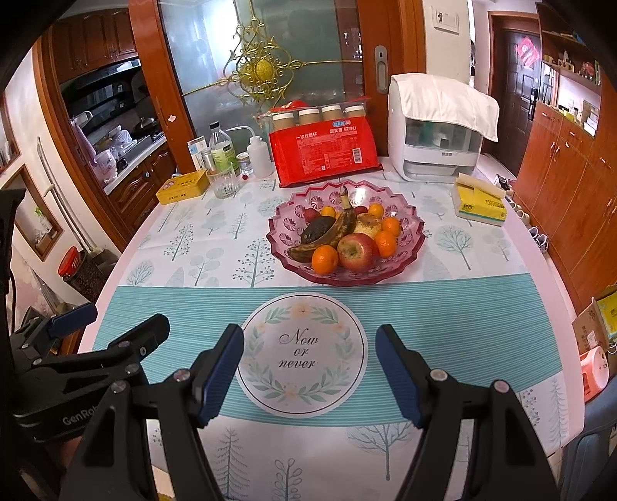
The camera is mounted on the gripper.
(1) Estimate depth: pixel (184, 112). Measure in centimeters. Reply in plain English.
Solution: Looking through the camera, pixel (184, 112) is about 61.1 cm away.
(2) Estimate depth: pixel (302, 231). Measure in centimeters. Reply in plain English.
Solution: Looking through the camera, pixel (302, 231) is about 46.8 cm away.
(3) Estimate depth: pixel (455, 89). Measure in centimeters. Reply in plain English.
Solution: Looking through the camera, pixel (455, 89) is about 37.2 cm away.
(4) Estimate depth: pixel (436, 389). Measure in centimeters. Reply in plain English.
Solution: Looking through the camera, pixel (436, 389) is about 6.9 cm away.
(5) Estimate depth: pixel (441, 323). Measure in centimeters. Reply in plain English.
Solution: Looking through the camera, pixel (441, 323) is about 33.0 cm away.
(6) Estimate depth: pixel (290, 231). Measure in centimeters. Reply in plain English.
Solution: Looking through the camera, pixel (290, 231) is about 45.0 cm away.
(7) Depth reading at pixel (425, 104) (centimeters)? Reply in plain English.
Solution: The photo places pixel (425, 104) at a depth of 39.7 cm.
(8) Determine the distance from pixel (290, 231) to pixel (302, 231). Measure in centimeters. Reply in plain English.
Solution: The distance of pixel (290, 231) from pixel (302, 231) is about 2.9 cm.
